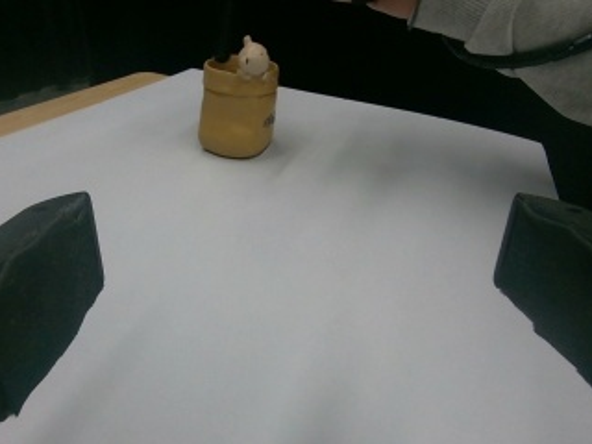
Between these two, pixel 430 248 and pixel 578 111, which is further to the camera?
pixel 578 111

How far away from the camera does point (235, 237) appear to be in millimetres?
285

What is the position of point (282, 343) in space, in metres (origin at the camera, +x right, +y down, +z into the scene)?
(-0.008, 0.064, 0.213)

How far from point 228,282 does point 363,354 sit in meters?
0.090

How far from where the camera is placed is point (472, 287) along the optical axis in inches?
10.59

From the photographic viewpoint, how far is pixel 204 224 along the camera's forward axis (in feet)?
0.961

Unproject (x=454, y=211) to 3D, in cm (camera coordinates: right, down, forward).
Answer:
(13.4, -0.9, 35.0)

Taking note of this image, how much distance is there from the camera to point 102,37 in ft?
4.189

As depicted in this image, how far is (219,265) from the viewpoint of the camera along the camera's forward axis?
258 mm

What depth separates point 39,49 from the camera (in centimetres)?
215.7

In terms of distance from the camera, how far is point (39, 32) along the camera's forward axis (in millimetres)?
2132

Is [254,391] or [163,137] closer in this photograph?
[254,391]

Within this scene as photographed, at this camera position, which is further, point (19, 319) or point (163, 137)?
point (163, 137)

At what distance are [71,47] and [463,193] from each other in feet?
8.868

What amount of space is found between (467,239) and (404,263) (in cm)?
6.8

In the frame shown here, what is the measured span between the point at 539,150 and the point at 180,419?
505 millimetres

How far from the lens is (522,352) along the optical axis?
0.227 meters
